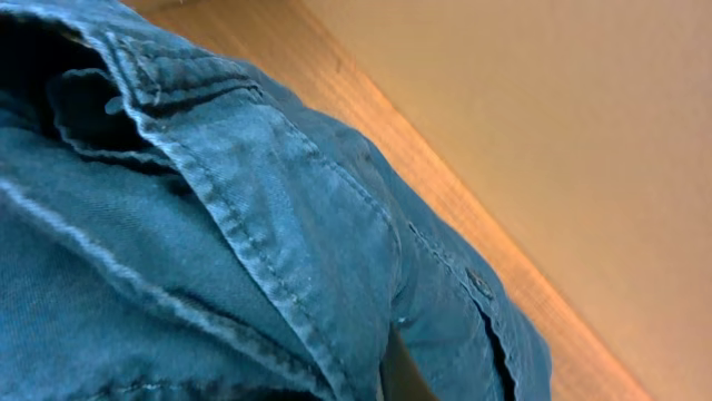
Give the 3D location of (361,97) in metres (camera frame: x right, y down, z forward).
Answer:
(0.004, -0.119, 0.415)

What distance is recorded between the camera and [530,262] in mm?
397

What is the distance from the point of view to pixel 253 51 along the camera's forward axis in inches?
15.46

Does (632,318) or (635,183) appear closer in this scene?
(635,183)

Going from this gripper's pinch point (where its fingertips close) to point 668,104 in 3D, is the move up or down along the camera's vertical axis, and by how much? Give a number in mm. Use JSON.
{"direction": "up", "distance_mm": 97}

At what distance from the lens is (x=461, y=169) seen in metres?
0.40

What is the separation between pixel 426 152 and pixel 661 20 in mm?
229

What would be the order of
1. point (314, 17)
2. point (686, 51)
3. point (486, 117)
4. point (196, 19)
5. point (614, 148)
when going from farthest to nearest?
point (314, 17)
point (196, 19)
point (486, 117)
point (614, 148)
point (686, 51)

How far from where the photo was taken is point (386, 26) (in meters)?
0.36

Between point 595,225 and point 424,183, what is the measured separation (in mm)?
164

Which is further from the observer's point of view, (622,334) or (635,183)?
(622,334)

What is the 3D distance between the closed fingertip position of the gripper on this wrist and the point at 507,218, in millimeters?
334

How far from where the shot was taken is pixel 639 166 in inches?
10.46

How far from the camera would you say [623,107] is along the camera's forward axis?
0.25 meters

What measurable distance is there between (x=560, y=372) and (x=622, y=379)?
84 mm

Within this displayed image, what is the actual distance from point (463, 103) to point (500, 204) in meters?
0.12

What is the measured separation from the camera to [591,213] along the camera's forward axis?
0.31 metres

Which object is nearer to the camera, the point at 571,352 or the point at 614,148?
the point at 614,148

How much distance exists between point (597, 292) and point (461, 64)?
25.9 centimetres

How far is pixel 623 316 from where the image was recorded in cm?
34.6

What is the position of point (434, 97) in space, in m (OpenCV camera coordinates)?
(0.079, -0.106, 0.369)

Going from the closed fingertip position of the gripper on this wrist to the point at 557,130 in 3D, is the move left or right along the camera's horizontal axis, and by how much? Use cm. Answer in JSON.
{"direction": "right", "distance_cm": 16.7}

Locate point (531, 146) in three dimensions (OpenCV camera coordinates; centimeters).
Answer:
(15.5, -4.9, 32.1)

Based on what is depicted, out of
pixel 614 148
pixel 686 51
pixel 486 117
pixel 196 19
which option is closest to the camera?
pixel 686 51

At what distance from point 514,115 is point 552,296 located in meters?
0.21

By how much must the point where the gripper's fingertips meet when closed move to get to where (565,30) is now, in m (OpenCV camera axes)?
(0.148, -0.154, 0.157)

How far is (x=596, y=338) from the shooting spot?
385 millimetres
